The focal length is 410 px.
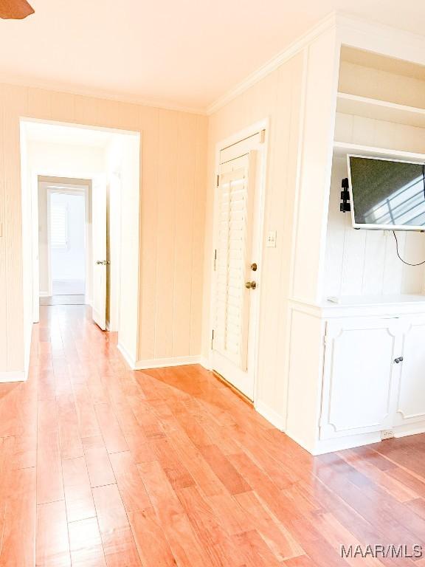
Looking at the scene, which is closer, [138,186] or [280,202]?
[280,202]

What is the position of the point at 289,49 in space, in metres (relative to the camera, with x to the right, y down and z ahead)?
(0.49, -1.48, 2.60)

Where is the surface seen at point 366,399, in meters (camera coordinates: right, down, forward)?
(0.96, 0.72, 2.55)

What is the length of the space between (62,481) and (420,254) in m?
2.80

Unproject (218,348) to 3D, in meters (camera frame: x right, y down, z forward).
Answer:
(0.05, 0.59, 3.76)

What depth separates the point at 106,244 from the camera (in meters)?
5.43

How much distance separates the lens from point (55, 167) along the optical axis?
17.8 ft

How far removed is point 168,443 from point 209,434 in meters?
0.29

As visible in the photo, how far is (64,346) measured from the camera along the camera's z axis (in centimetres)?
458

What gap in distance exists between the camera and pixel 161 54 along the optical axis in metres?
2.76

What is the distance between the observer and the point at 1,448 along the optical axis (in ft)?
8.00

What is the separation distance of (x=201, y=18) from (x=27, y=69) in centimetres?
156

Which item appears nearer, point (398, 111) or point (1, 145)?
point (398, 111)

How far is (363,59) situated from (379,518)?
2.52m

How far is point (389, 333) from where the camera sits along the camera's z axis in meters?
2.56

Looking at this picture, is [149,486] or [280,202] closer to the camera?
[149,486]

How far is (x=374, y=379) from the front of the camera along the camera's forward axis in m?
2.56

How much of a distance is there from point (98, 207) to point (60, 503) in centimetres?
431

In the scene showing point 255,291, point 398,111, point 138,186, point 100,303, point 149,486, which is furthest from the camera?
point 100,303

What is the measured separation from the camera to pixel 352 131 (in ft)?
8.84

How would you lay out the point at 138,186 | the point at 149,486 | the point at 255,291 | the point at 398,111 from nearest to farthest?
the point at 149,486
the point at 398,111
the point at 255,291
the point at 138,186

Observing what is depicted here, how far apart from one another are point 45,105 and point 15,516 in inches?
117

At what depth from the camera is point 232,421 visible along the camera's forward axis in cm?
290
